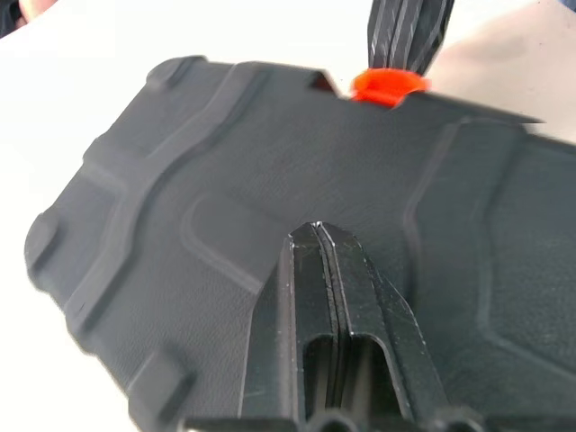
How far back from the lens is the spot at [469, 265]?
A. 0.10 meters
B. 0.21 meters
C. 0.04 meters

A.

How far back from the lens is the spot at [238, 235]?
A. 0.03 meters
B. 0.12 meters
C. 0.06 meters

B.

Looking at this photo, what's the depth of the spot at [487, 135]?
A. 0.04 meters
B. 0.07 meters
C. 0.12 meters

C.

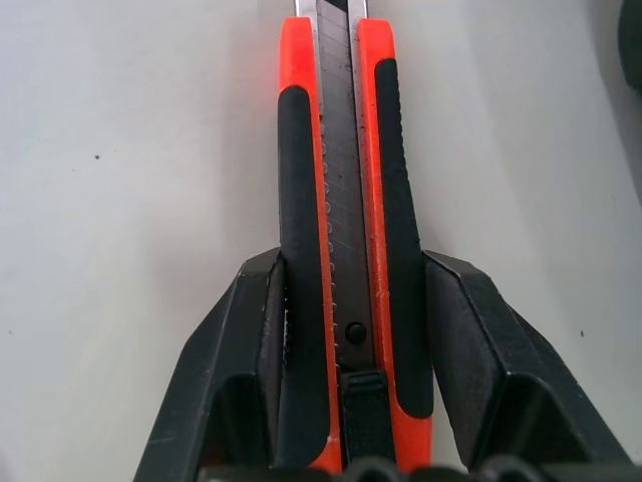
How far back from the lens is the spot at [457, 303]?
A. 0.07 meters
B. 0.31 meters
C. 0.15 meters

A.

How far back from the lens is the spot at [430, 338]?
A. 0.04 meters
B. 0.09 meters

B.

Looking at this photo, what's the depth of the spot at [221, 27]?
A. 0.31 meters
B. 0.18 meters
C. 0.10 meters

C.

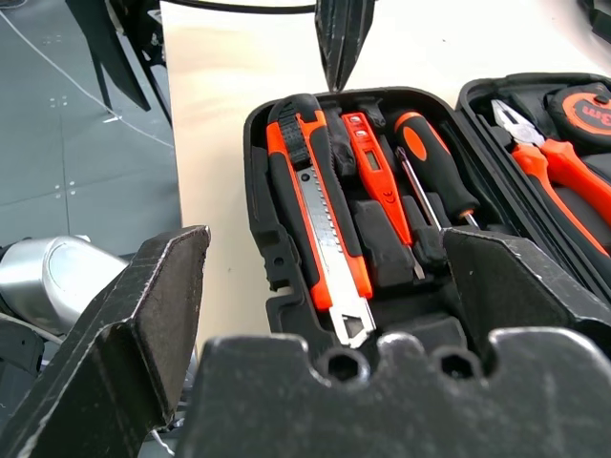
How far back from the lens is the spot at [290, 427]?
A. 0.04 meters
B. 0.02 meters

A.

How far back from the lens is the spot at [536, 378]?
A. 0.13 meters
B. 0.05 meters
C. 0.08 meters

B.

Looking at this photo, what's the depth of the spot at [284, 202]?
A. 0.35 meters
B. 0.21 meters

B.

